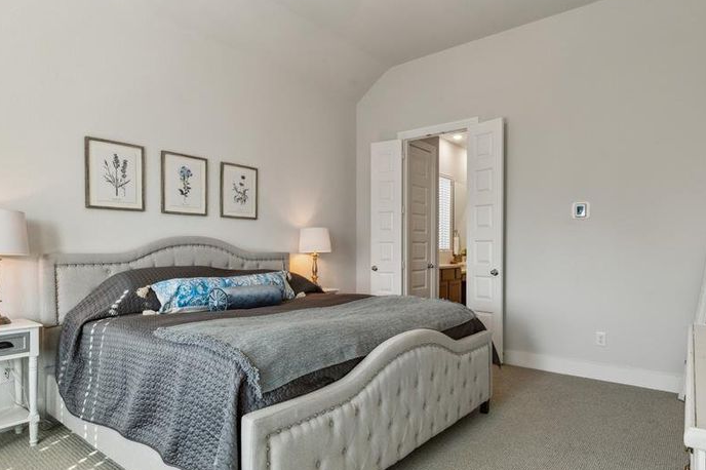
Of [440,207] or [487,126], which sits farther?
[440,207]

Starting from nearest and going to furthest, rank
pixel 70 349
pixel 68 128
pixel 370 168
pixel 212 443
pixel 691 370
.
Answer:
1. pixel 691 370
2. pixel 212 443
3. pixel 70 349
4. pixel 68 128
5. pixel 370 168

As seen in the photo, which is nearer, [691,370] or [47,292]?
[691,370]

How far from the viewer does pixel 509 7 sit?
378 centimetres

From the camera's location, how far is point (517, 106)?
4126 mm

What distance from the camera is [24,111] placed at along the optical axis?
108 inches

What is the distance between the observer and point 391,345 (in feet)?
6.65

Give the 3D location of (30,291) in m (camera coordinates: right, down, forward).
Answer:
(-1.99, 0.35, 2.75)

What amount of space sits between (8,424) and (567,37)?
4817mm

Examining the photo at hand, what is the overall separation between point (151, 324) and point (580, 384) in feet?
10.5

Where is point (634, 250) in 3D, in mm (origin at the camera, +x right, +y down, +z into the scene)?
(2242, 129, 3510)

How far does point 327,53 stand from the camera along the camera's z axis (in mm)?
4443

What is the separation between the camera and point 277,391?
1.58 m

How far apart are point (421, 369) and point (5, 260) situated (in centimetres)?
252

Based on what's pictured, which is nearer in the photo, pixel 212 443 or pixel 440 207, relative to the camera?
pixel 212 443

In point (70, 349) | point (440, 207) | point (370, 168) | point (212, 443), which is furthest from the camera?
point (440, 207)

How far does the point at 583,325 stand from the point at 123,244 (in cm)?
371

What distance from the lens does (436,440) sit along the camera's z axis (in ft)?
8.18

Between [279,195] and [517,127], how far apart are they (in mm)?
2328

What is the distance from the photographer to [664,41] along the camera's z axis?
11.2 ft

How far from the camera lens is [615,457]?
2.28 metres

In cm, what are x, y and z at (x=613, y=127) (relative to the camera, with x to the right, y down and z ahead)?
(212, -87, 363)

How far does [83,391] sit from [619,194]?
395cm
